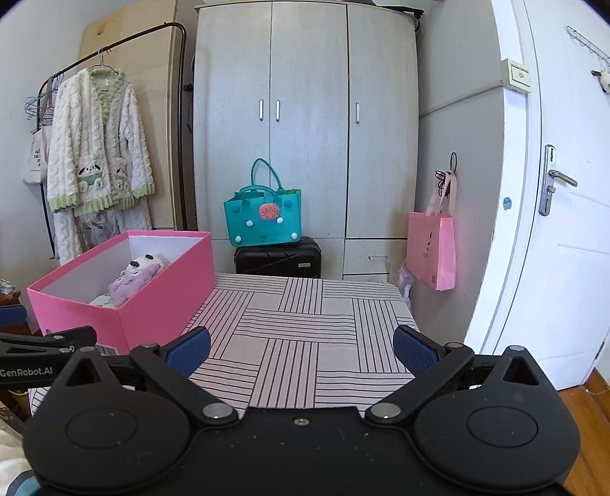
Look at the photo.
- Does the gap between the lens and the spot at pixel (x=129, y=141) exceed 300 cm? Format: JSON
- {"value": false}
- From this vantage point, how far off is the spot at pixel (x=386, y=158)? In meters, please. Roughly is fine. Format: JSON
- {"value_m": 1.21}
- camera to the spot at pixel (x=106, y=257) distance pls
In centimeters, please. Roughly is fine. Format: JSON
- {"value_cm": 45}
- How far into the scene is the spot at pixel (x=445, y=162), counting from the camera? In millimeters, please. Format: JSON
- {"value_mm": 990}
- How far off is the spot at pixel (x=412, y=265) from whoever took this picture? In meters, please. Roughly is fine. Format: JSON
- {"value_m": 1.14}
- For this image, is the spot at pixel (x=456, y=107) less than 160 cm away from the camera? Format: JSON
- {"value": true}
